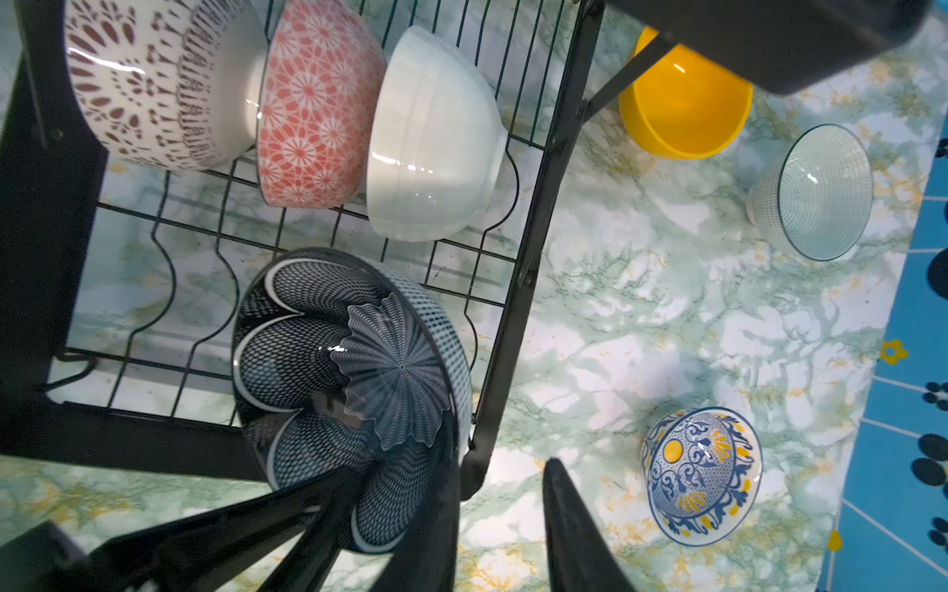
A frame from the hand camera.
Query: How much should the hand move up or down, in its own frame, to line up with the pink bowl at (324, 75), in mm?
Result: The TCP, moving up or down in the tool frame to center on the pink bowl at (324, 75), needs to go 102 millimetres up.
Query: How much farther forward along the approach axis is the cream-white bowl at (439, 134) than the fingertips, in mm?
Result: About 119 millimetres, forward only.
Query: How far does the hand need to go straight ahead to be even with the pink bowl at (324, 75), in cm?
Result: Still 11.4 centimetres.
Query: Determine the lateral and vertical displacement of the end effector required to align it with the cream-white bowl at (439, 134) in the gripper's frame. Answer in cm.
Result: The in-plane displacement from the gripper axis to the cream-white bowl at (439, 134) amounts to 2.8 centimetres to the left and 7.9 centimetres up.
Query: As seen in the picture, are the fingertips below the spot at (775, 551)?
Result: No.
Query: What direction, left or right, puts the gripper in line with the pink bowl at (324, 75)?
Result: From what I can see, left.
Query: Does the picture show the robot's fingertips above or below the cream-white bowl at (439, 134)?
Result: In the picture, the robot's fingertips are below the cream-white bowl at (439, 134).
